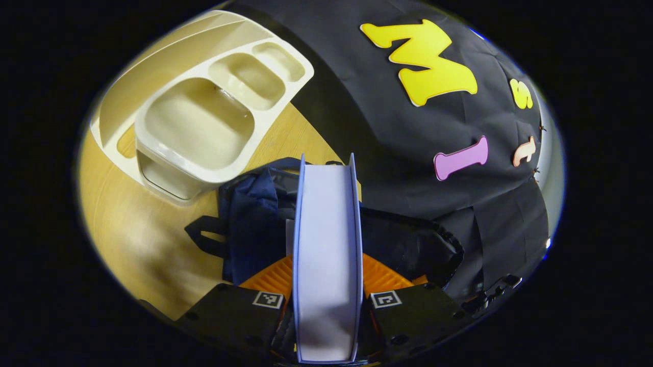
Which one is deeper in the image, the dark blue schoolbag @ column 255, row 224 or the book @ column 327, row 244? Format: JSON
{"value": "dark blue schoolbag"}
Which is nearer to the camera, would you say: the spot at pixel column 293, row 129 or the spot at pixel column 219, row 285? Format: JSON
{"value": "spot at pixel column 219, row 285"}
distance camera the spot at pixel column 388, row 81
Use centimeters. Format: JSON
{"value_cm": 33.0}
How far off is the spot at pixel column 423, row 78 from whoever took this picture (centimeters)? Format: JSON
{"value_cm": 29.4}
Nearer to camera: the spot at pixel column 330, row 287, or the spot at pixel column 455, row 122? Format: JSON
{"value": "spot at pixel column 330, row 287"}
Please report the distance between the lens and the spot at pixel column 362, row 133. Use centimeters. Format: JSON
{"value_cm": 49.1}
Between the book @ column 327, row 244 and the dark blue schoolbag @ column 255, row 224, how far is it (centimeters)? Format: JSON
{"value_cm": 16.3}
